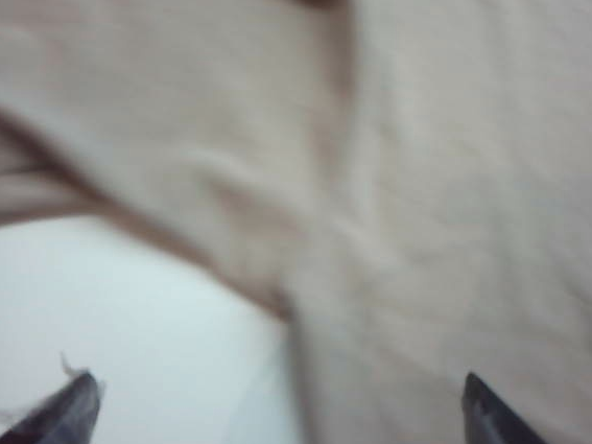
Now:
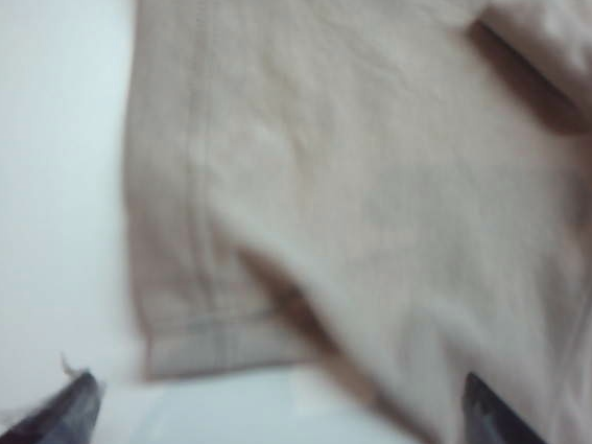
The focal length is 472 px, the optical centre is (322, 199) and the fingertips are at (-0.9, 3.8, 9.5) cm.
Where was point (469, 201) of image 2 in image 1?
[239, 80]
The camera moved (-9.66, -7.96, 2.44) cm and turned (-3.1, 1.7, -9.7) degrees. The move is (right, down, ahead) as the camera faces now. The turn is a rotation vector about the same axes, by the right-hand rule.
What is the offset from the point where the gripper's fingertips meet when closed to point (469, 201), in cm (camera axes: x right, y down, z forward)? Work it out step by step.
Same point in image 1: (239, 80)
Lens distortion: small
Without the rotation = (239, 80) rotated by (3.1, -1.7, 9.7) degrees = (247, 38)
Shift in x = 247 − 469 = -222 px
Pixels from centre = 247 − 322 = -75 px
Depth = (focal length × move right − pixels from centre × move ahead) ÷ shift = (472 × (-9.66) − (-75) × 2.44) ÷ (-222) = (-4559.52 − (-183)) ÷ (-222) = -4376.52 ÷ (-222) = 19.7 cm
Right of the camera = (x − centre x) × depth ÷ focal length = (469 − 322) × 19.7 ÷ 472 = 6.1 cm
Down from the camera = (y − centre y) × depth ÷ focal length = (201 − 199) × 19.7 ÷ 472 = 0.1 cm
Offset = (right, down, depth) − fingertips = (6.1, 0.1, 19.7) − (-0.9, 3.8, 9.5) = (7.0, -3.7, 10.2) cm
Between the fingers? no
